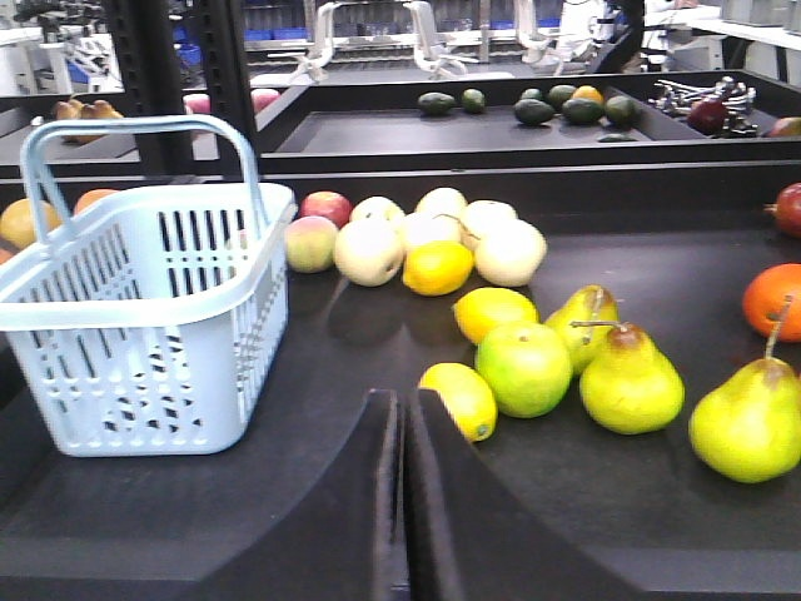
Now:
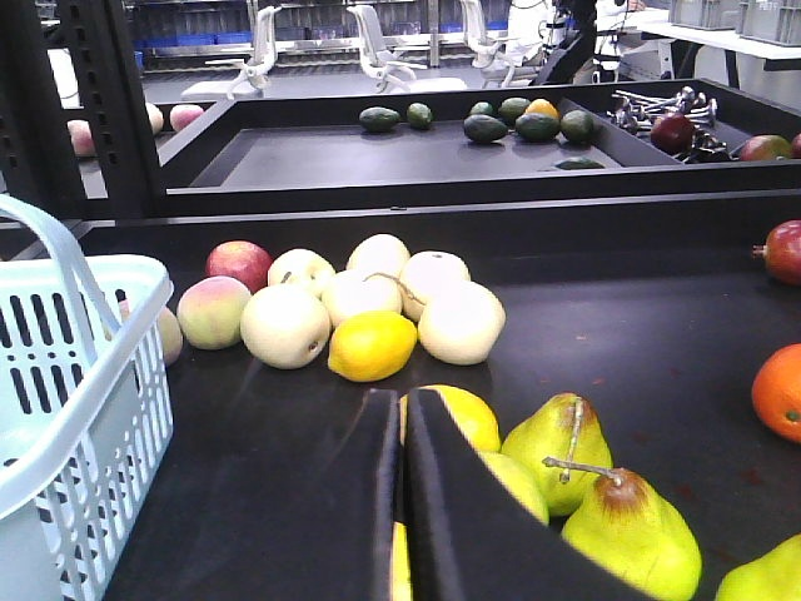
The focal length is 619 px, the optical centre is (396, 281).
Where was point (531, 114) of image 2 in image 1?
[577, 99]
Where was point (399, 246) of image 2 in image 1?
[459, 196]
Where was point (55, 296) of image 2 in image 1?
[207, 212]
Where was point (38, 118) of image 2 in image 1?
[163, 89]
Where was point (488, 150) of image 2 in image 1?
[537, 131]
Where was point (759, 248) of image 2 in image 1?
[769, 206]
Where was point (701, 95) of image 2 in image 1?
[740, 85]
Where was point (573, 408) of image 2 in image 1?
[596, 293]
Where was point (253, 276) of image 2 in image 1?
[339, 218]
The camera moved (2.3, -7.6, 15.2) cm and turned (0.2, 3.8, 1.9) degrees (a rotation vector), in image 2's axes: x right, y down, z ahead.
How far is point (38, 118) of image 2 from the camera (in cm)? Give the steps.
Same point in image 1: (163, 89)
Lens distortion: small
Corrected for the turn = (163, 89) rotated by (-0.2, -3.8, -1.9) degrees = (109, 95)
Parallax in x = 109 − 38 = 71 px
Pixels from centre = 109 − 396 = -287 px
Depth = (focal length × move right − pixels from centre × move ahead) ÷ parallax = (619 × 2.3 − (-287) × 15.2) ÷ 71 = (1423.7 − (-4362.4)) ÷ 71 = 5786.1 ÷ 71 = 81.5 cm
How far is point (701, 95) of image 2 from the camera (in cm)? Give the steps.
Same point in image 1: (740, 85)
Lens distortion: small
Corrected for the turn = (740, 85) rotated by (-0.2, -3.8, -1.9) degrees = (681, 84)
Parallax in x = 681 − 701 = -20 px
Pixels from centre = 681 − 396 = 285 px
Depth = (focal length × move right − pixels from centre × move ahead) ÷ parallax = (619 × 2.3 − 285 × 15.2) ÷ (-20) = (1423.7 − 4332) ÷ (-20) = -2908.3 ÷ (-20) = 145.4 cm
